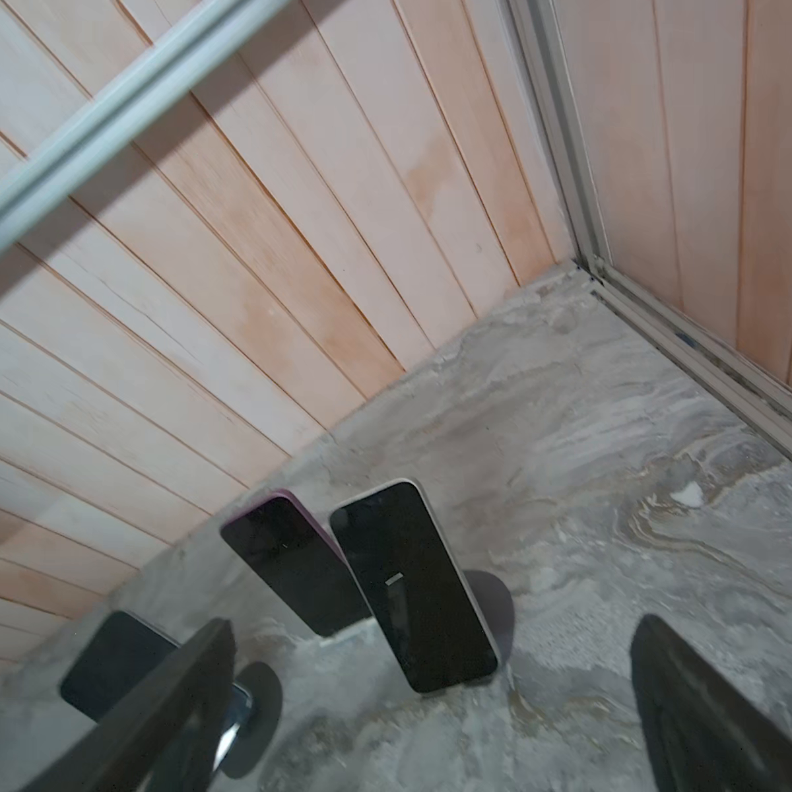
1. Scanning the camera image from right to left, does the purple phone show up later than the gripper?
Yes.
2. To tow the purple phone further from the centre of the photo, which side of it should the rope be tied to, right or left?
Left.
